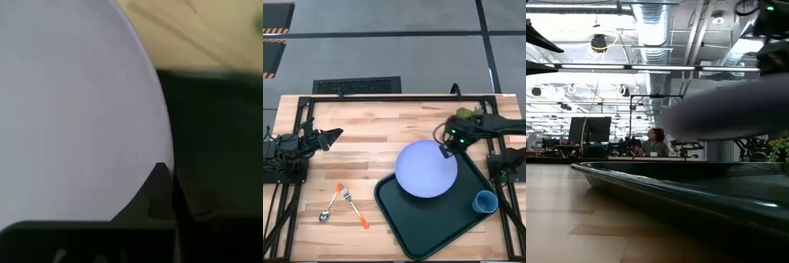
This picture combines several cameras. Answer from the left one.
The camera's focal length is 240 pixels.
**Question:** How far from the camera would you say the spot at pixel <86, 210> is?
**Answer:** About 174 mm

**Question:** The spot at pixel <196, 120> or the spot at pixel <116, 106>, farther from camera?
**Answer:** The spot at pixel <196, 120>

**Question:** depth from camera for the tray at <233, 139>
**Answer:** About 194 mm

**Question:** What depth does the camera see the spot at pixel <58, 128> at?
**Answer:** About 180 mm

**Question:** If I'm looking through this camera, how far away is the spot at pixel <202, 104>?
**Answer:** About 199 mm

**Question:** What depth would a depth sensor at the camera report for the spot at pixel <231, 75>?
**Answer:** About 192 mm

